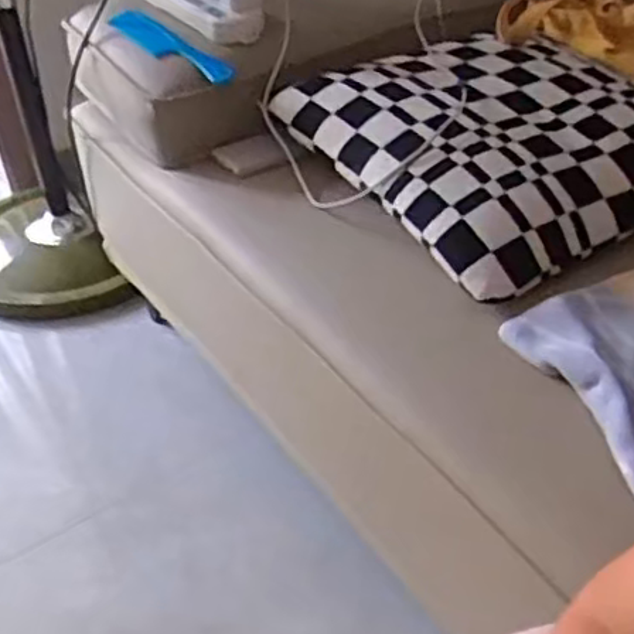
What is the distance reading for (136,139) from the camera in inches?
41.21

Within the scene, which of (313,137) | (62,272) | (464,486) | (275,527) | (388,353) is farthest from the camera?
(62,272)

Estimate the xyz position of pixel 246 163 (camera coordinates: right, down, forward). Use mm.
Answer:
(-82, -184, 997)

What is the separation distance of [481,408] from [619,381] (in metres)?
0.114

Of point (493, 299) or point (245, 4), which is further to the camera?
point (245, 4)

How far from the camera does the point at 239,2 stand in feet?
3.253

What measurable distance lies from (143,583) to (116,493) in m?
0.139

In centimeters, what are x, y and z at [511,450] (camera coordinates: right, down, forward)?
(15.4, 10.6, 64.4)

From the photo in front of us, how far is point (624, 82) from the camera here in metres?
0.939

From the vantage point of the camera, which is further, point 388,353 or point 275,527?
point 275,527

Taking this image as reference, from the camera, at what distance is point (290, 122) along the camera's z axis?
3.170ft

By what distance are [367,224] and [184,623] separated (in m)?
0.520

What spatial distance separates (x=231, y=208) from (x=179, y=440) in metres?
0.406

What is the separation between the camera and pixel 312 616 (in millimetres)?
993

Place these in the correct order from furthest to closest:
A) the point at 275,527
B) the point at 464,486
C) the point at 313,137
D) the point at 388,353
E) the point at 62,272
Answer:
1. the point at 62,272
2. the point at 275,527
3. the point at 313,137
4. the point at 388,353
5. the point at 464,486

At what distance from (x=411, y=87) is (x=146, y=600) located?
2.249 ft

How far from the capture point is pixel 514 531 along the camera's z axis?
0.600 meters

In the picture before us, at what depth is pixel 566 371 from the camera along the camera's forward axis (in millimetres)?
682

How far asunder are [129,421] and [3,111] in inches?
28.95

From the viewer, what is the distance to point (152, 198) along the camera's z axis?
3.315 feet

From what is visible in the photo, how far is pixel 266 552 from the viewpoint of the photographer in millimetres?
1051

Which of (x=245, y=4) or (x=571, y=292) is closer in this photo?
(x=571, y=292)

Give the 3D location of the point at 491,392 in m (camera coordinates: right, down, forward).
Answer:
(0.149, 0.064, 0.692)
